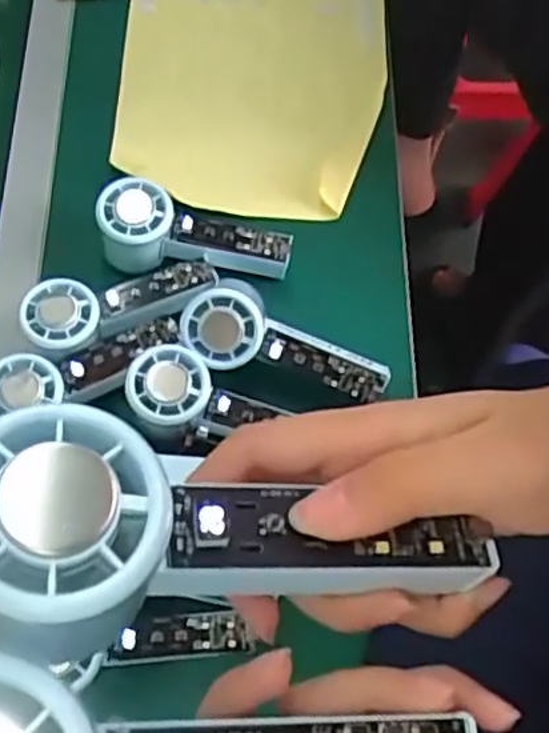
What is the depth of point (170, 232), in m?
0.58
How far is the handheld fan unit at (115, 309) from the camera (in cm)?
58.6
